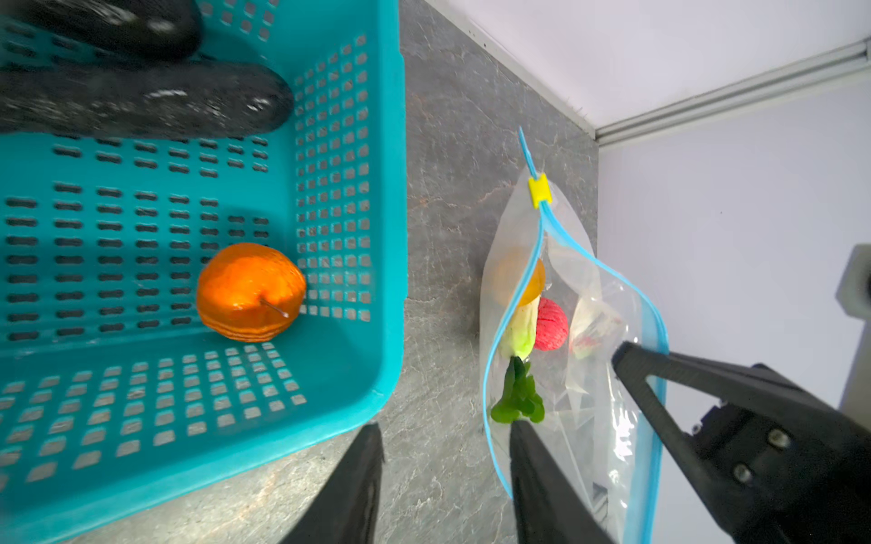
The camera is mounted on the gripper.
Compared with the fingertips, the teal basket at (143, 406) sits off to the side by 13.7 centimeters to the left.
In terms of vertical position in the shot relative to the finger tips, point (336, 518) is further down.
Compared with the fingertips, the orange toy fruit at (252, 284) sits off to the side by 11.1 centimeters to the left.
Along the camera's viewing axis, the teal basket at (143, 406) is 14.2 centimeters out.
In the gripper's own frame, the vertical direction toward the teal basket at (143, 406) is down.
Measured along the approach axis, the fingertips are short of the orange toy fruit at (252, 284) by 10.0 centimeters.
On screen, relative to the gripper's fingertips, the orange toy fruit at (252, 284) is higher.
